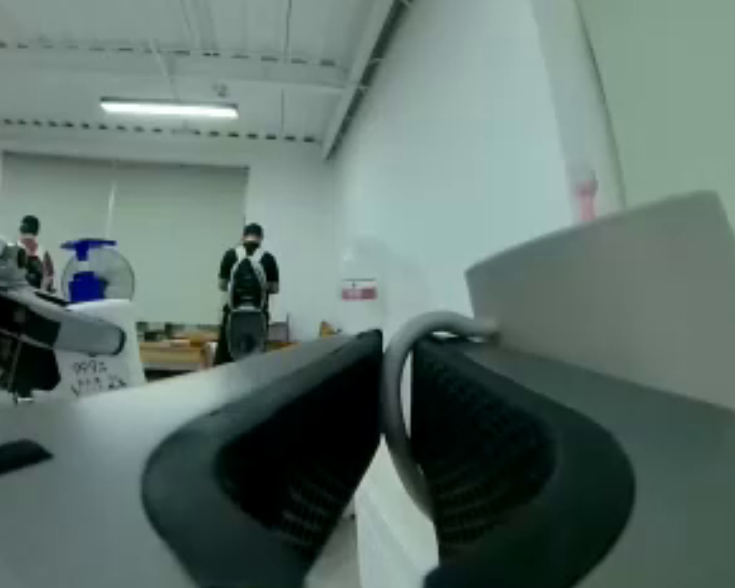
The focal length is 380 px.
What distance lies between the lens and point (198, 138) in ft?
14.33

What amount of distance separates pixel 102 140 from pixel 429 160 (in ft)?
15.16

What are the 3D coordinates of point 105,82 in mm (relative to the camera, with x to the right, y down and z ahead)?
(-2616, -1819, 2960)

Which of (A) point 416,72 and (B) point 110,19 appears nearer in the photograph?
(A) point 416,72

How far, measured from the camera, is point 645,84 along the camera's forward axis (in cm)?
67.7

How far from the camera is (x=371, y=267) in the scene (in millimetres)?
1952

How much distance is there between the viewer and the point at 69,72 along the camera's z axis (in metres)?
2.33

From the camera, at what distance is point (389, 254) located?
6.486ft

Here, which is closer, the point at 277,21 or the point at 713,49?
the point at 713,49

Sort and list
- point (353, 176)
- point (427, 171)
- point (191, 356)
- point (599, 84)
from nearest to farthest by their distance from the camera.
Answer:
point (599, 84) < point (427, 171) < point (353, 176) < point (191, 356)

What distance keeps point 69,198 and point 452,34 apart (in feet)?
16.96

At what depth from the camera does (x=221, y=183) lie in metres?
4.61

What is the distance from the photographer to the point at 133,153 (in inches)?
167.73

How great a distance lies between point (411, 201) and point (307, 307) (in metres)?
3.01

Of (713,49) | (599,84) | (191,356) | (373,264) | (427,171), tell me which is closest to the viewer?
(713,49)

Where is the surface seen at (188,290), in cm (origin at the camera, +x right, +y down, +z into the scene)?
(-217.5, 3.7, 466.4)

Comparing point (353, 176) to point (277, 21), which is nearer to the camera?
point (277, 21)

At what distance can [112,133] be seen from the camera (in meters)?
4.16

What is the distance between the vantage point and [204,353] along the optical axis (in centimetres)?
409.6

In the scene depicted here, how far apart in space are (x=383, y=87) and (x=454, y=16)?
1138 millimetres

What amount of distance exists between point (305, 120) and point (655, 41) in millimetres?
3817

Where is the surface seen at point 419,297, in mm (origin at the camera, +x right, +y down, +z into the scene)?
(245, 22, 1870)

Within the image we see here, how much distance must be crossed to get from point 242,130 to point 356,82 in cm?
215.8
